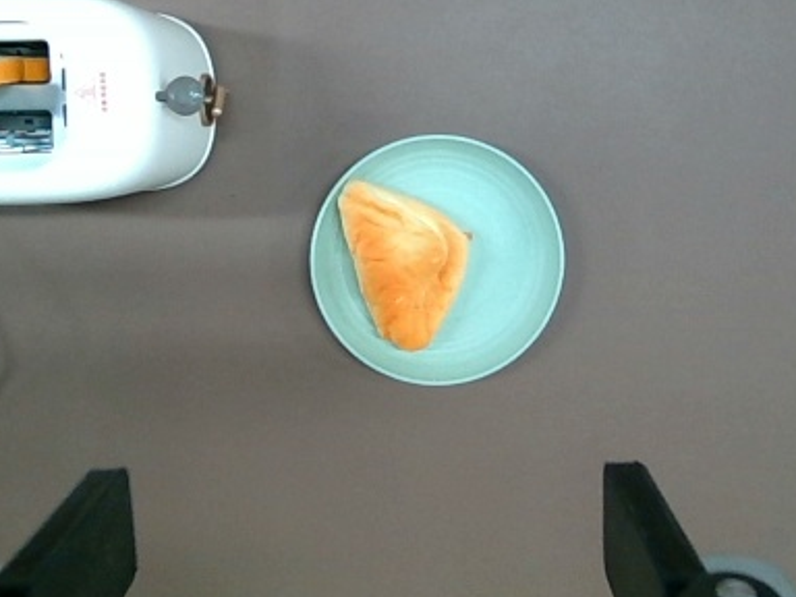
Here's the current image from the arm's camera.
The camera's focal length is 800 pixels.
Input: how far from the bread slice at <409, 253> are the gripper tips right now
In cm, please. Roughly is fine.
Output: 45cm
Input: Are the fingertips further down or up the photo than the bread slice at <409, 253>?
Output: down
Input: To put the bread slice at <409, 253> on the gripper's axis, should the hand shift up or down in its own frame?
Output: down
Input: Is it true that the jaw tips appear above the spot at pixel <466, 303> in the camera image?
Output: no
